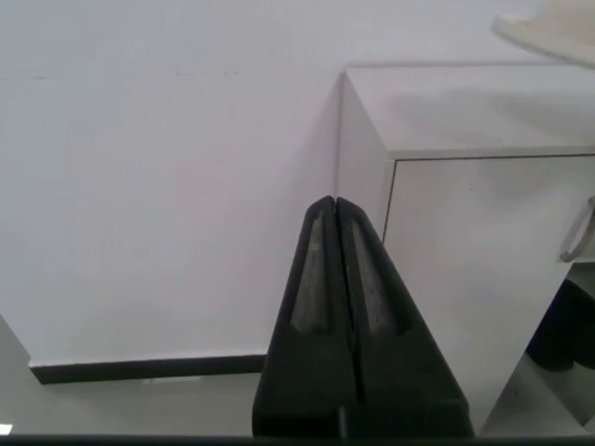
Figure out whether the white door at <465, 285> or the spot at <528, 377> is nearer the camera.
The white door at <465, 285> is closer.
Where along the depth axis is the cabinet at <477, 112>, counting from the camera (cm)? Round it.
It's roughly 47cm from the lens.
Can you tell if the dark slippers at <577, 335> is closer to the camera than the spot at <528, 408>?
Yes
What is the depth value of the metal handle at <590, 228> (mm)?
The camera is 455mm from the metal handle at <590, 228>.
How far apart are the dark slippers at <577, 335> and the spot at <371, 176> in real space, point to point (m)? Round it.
Close to 0.54m.
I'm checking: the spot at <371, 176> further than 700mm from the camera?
No
